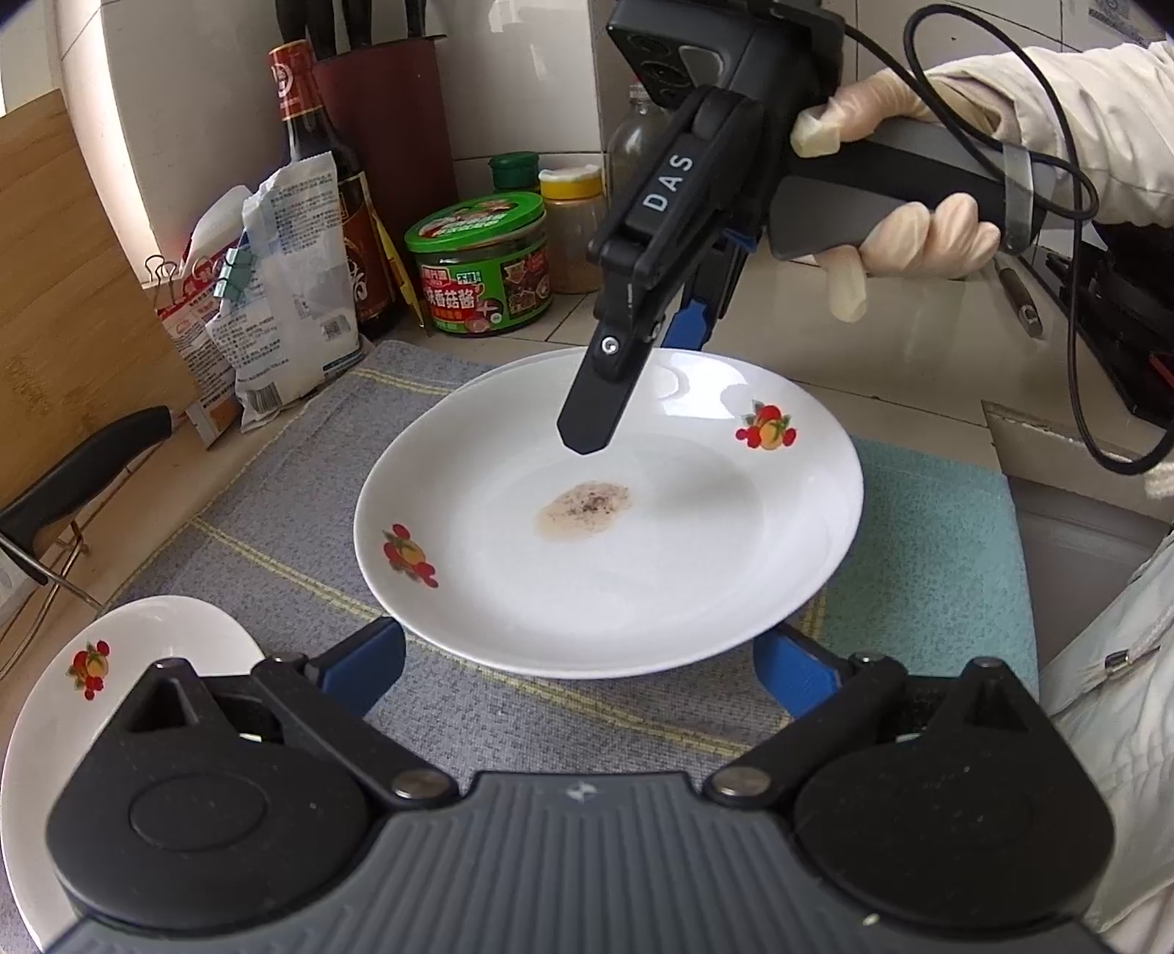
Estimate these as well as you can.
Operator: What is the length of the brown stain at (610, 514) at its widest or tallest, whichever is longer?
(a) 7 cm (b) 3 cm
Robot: b
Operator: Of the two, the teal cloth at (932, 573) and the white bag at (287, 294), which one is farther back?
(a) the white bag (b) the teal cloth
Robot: a
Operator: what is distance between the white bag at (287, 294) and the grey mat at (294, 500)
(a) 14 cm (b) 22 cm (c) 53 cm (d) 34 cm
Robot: a
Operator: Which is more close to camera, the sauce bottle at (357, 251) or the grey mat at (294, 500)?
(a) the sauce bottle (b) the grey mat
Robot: b
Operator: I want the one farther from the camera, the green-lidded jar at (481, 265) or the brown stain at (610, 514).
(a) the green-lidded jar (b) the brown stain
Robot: a
